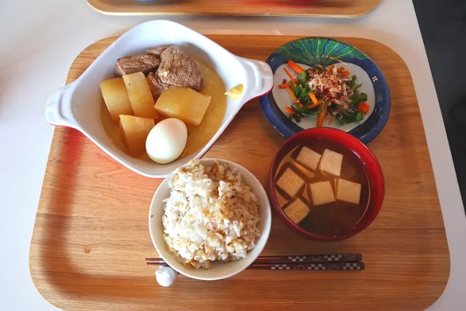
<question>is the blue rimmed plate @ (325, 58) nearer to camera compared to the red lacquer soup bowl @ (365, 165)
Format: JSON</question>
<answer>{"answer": false}</answer>
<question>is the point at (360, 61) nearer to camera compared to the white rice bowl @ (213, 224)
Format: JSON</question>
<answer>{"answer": false}</answer>
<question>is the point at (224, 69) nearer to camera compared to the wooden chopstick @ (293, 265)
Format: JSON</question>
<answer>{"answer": false}</answer>
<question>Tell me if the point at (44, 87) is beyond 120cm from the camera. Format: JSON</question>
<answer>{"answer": false}</answer>
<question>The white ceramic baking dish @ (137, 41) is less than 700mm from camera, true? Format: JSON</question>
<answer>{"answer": true}</answer>
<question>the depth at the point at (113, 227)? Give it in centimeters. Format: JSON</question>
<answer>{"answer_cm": 42.9}</answer>
